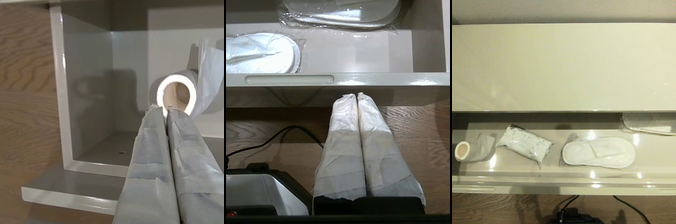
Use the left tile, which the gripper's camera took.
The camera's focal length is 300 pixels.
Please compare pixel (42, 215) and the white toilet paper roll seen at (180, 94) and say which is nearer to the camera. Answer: white toilet paper roll seen at (180, 94)
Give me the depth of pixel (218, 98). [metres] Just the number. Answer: 0.455
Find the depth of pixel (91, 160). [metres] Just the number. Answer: 0.384
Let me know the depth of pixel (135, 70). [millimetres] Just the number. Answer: 498
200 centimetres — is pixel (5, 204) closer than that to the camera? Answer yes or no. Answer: yes
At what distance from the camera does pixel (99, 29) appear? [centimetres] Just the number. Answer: 45.7
